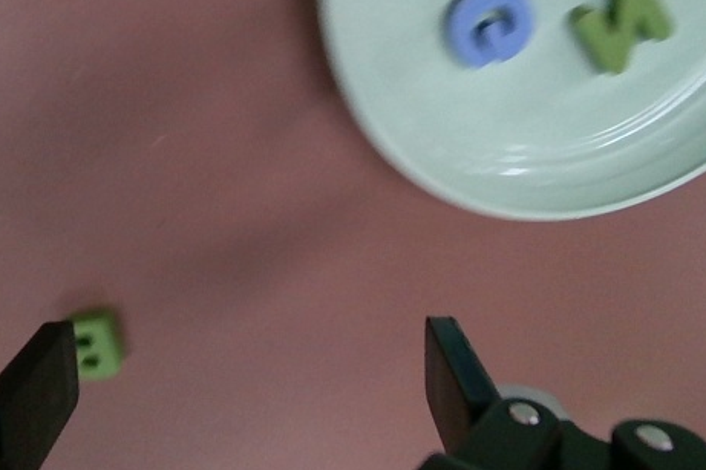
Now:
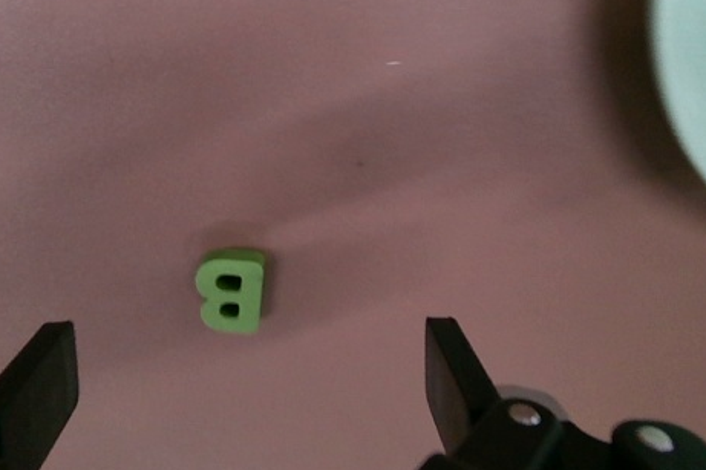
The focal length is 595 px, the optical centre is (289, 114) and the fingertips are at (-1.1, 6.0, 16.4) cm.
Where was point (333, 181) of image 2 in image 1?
[144, 241]
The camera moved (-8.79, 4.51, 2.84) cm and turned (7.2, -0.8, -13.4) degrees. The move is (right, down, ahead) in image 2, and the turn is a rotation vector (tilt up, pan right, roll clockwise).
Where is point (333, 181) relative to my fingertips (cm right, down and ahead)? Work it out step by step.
In image 1: (144, 241)
Lens distortion: small
With the camera's turn undone = (144, 241) rotated by (-7.2, 0.8, 13.4) degrees = (113, 283)
Shift in x = 113 - 333 = -220 px
Pixels from centre = 113 - 289 = -176 px
Depth = (focal length · move right - pixels from centre · move ahead) / shift = (595 · (-8.79) - (-176) · 2.84) / (-220) = (-5230.05 - (-499.84)) / (-220) = -4730.21 / (-220) = 21.5 cm
Right of the camera = (x - centre x) · depth / focal length = (333 - 289) · 21.5 / 595 = 1.6 cm
Down from the camera = (y - centre y) · depth / focal length = (181 - 114) · 21.5 / 595 = 2.4 cm
Offset = (right, down, depth) - fingertips = (1.6, 2.4, 21.5) - (-1.1, 6.0, 16.4) = (2.7, -3.6, 5.1) cm
Would the fingertips close on that exact spot? no
